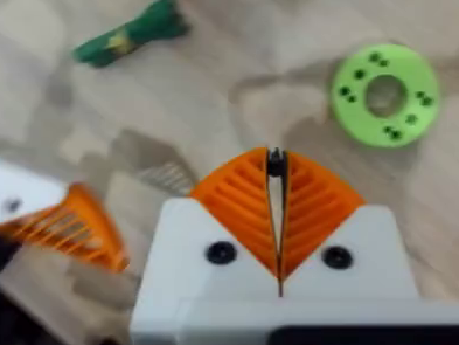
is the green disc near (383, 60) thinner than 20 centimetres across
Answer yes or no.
yes
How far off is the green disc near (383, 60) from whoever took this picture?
14.0 inches
